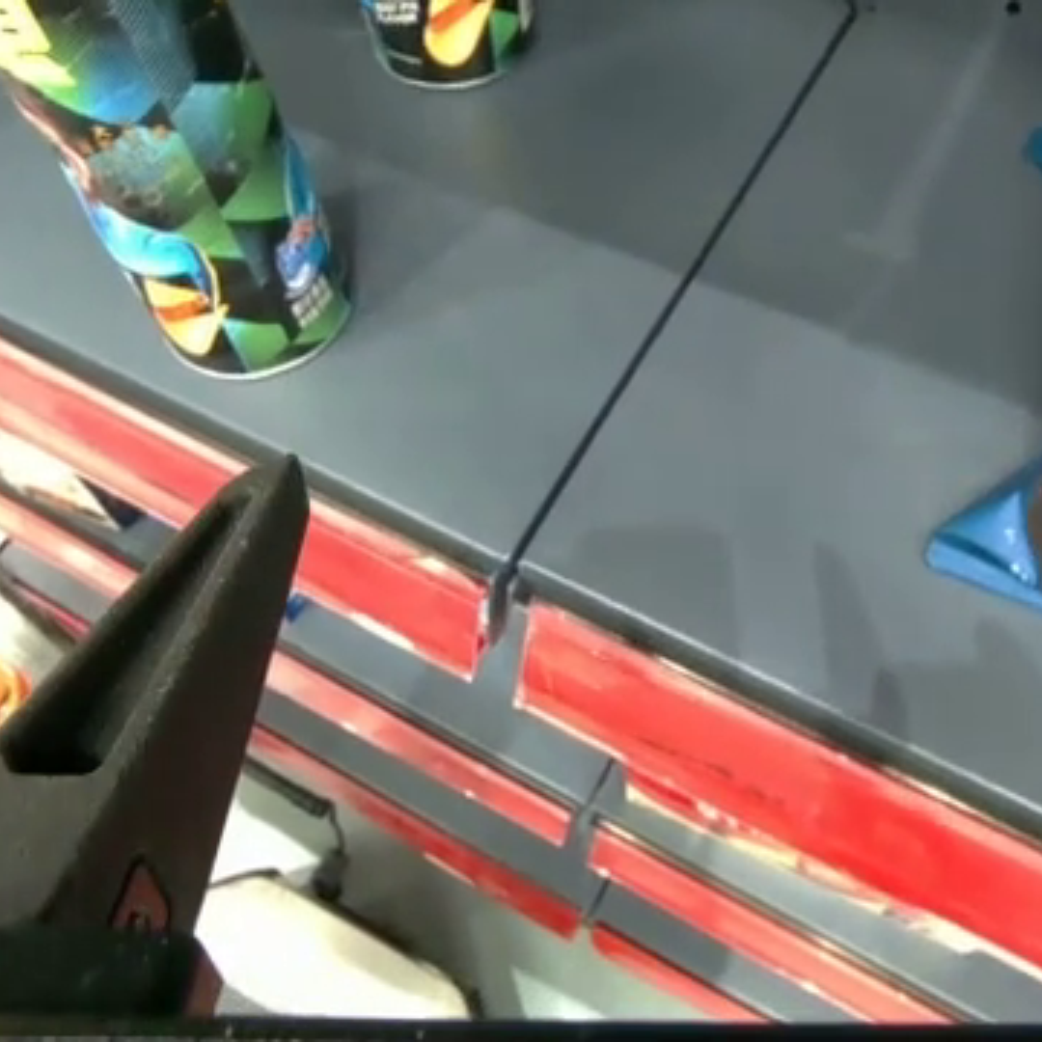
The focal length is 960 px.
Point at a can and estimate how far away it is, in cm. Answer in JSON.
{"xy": [131, 76], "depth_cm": 21.0}
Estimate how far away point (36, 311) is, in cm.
33.2
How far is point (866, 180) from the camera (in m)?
0.340
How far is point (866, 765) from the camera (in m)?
0.252
